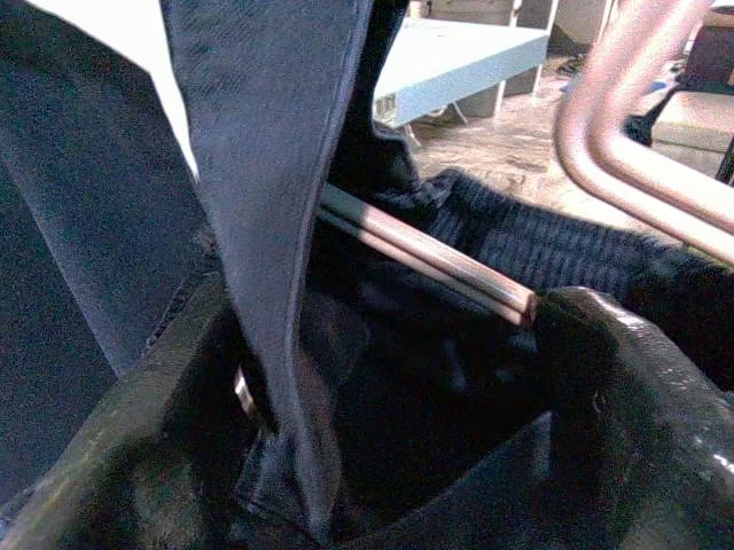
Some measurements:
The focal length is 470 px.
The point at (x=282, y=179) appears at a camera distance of 66 mm.
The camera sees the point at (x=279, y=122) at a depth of 67 mm.
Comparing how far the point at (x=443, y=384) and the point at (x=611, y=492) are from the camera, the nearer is the point at (x=611, y=492).
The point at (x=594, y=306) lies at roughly 81 mm from the camera.
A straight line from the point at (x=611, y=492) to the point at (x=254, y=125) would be 74 mm long.
